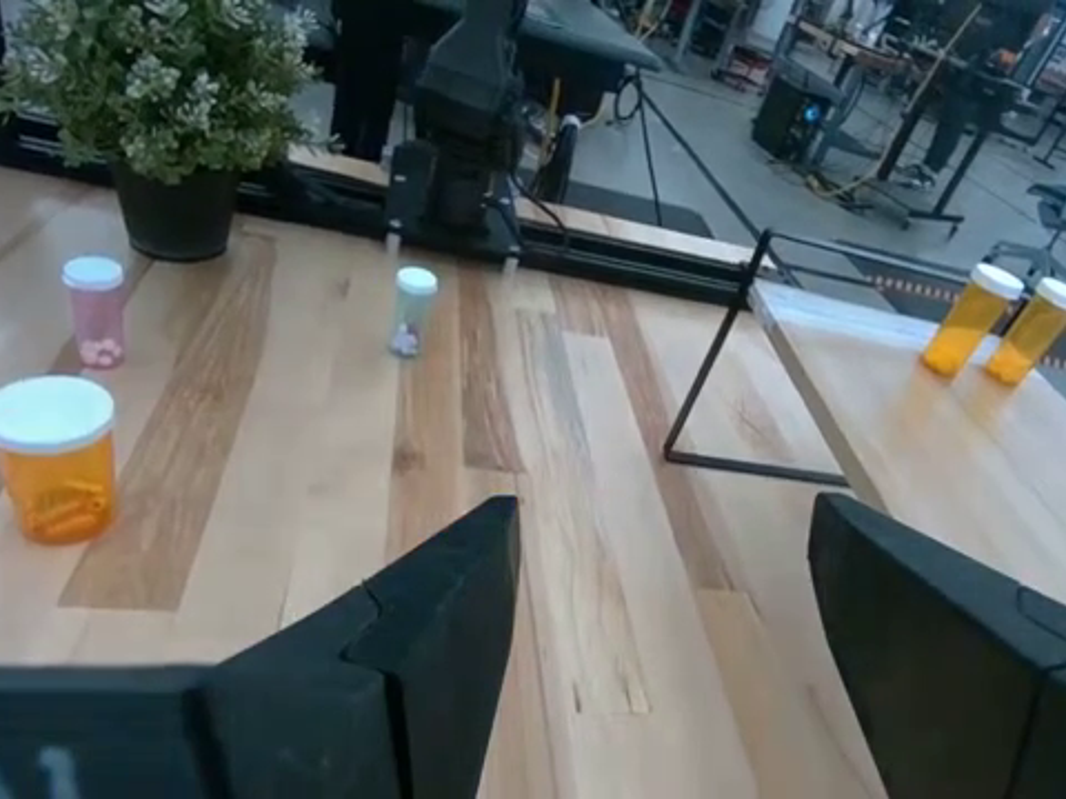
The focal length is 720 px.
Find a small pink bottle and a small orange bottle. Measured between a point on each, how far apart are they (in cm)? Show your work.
Small pink bottle: at (89, 274), depth ≈ 38.5 cm
Small orange bottle: at (993, 289), depth ≈ 37.8 cm
Offset across the image ≈ 49.0 cm
Depth offset = 38.5 − 37.8 = 0.7 cm
Straight-line distance = √(offset across the image² + depth offset²) = √(49.0² + 0.7²) = 49.0 cm
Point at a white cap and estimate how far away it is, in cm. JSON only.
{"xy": [49, 413], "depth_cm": 29.7}
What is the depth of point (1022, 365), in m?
0.421
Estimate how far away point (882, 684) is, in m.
0.083
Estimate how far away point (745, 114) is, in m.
5.419
